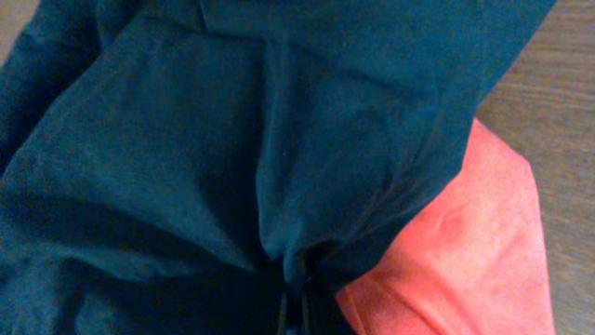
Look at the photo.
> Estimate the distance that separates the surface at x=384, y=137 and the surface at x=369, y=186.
About 0.9 in.
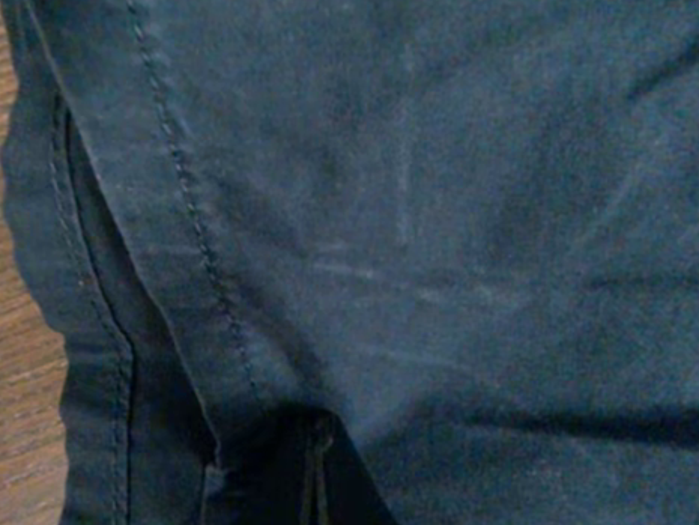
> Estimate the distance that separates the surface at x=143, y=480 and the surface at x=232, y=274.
About 1.8 in.
